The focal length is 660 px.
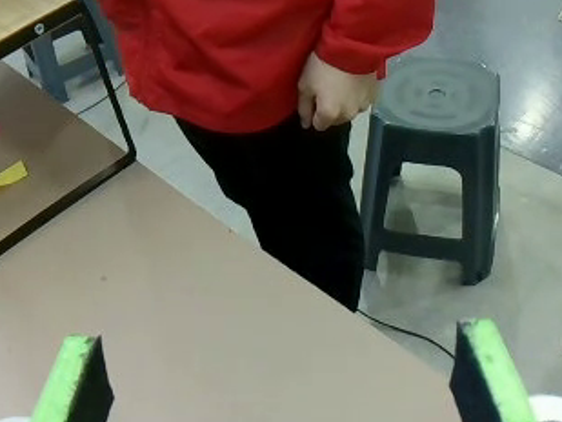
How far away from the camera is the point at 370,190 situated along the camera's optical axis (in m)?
1.39

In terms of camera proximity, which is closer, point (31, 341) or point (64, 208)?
point (31, 341)

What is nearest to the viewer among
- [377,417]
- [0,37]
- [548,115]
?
[377,417]

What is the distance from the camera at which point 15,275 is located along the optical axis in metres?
0.49

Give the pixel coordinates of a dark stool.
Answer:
[435,113]

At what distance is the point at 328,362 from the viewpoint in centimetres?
40.7

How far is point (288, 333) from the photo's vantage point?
42.5cm

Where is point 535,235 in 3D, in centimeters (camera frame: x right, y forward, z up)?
(61.1, 149.4, -6.6)

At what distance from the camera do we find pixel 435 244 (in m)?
1.41

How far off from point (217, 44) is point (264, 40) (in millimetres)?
45

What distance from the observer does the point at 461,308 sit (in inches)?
54.65

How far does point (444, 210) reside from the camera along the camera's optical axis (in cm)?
159.0

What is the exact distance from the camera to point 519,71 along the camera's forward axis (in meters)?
2.03

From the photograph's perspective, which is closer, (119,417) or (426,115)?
(119,417)

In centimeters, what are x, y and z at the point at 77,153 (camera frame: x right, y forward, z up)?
(-18.9, 58.6, 5.2)

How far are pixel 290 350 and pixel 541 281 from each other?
3.759ft

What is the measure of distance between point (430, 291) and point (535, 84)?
0.93 metres

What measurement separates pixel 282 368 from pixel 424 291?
1078mm
